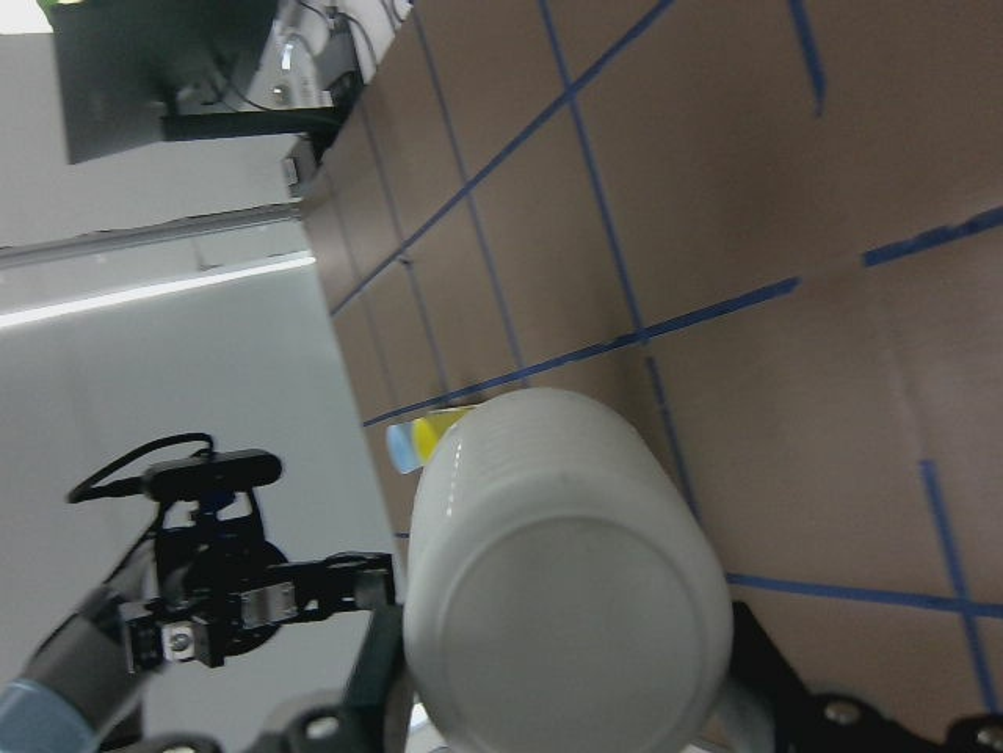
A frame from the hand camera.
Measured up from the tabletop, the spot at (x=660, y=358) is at 0.000 m.
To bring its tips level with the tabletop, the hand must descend 0.374 m.
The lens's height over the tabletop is 0.444 m.
